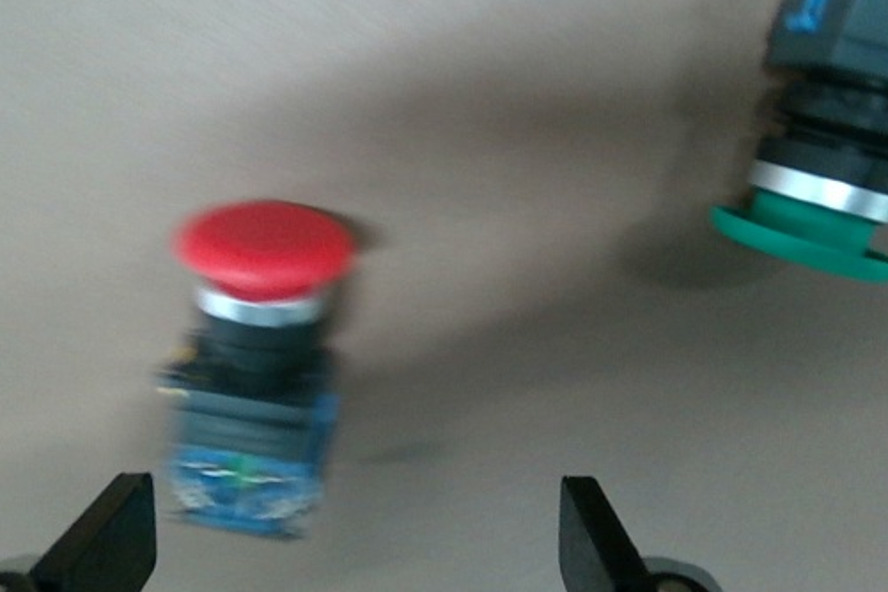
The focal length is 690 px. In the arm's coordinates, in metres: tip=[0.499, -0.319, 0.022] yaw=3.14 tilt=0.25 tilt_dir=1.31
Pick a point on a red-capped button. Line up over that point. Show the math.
Red-capped button: at (256, 364)
Going straight down, the gripper lands at: (372, 418)
Gap right in the picture ≈ -0.024 m
Gap up in the picture ≈ 0.031 m
Picture right, in the arm's axes = (cos(yaw), sin(yaw)) = (cos(3.14), sin(3.14)) = (-1.000, 0.002)
Picture up, in the arm's axes = (-sin(yaw), cos(yaw)) = (-0.002, -1.000)
Move = gap right · picture right + gap up · picture up = -0.024 · (-1.000, 0.002) + 0.031 · (-0.002, -1.000) = (0.024, -0.031) m
New position = tip + move = (0.499, -0.319) + (0.024, -0.031) = (0.523, -0.350) m
Distance to move = √(0.024² + (-0.031)²) = 0.039 m
Lined up to begin with (within 0.02 m)? 0.039 ≥ 0.02, so no
